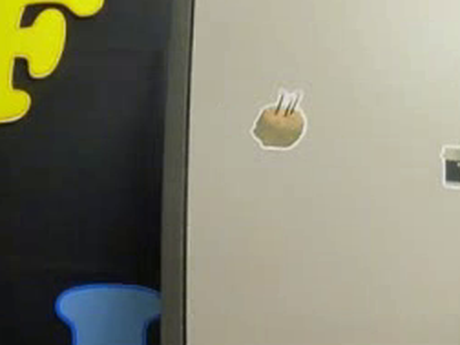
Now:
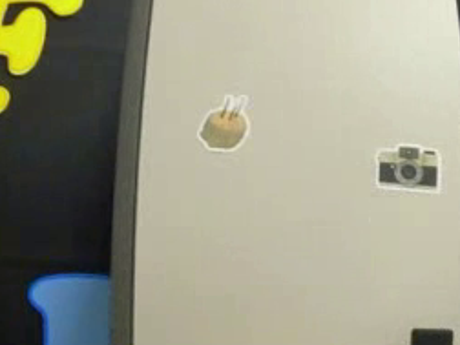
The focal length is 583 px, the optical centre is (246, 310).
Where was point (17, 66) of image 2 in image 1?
[37, 69]
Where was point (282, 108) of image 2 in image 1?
[339, 104]
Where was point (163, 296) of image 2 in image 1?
[218, 302]
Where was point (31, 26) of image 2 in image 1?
[51, 28]
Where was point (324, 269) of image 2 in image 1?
[391, 273]
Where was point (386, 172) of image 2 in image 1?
[452, 170]
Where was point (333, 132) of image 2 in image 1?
[395, 128]
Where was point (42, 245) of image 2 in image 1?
[69, 254]
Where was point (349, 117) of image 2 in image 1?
[411, 113]
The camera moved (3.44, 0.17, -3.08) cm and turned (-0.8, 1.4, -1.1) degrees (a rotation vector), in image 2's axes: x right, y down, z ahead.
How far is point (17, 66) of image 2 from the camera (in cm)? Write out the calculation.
In image 1: (37, 69)
Lens distortion: too large to triangulate
Depth by eye ≈ 82.0 cm
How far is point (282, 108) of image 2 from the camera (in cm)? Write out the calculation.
In image 1: (339, 104)
Lens distortion: too large to triangulate
Depth by eye ≈ 42.7 cm
